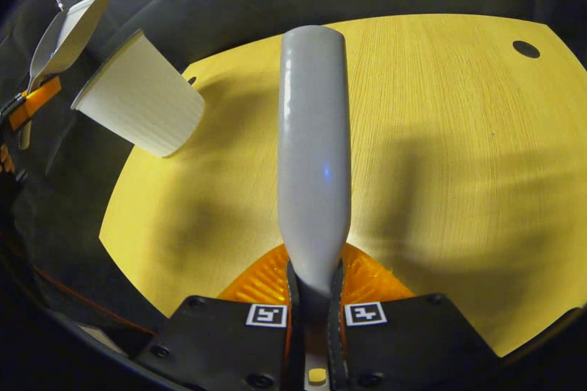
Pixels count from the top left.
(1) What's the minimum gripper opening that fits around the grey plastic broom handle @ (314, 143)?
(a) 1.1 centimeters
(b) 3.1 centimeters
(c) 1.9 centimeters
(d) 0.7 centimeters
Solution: (b) 3.1 centimeters
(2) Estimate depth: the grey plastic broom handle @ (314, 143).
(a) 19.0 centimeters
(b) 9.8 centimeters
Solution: (b) 9.8 centimeters
